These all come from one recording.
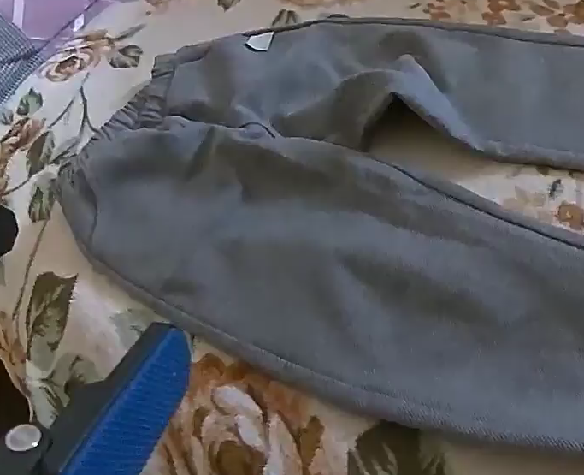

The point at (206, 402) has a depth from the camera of 29.6cm.
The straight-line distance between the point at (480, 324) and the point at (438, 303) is 2.6cm.
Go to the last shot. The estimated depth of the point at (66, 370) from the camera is 36.8cm.
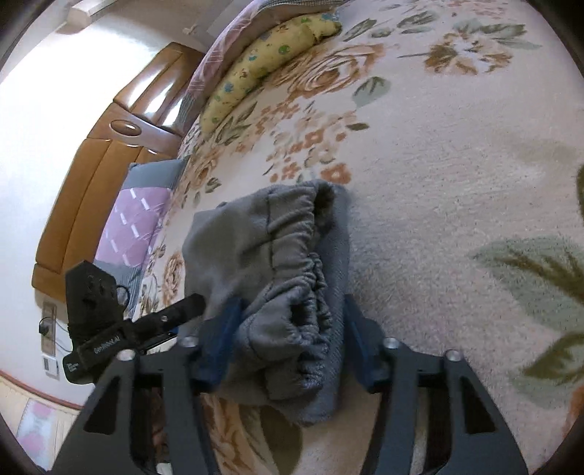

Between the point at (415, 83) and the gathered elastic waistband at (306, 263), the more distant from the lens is the point at (415, 83).
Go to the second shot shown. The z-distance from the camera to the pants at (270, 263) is 11.5cm.
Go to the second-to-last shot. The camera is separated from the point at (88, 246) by 38.8cm.
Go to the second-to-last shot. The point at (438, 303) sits 27.1cm from the camera.
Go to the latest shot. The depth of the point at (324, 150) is 18.9cm.
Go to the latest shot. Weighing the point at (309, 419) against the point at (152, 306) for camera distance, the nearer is the point at (309, 419).
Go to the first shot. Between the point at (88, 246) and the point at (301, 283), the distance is 18.5cm.
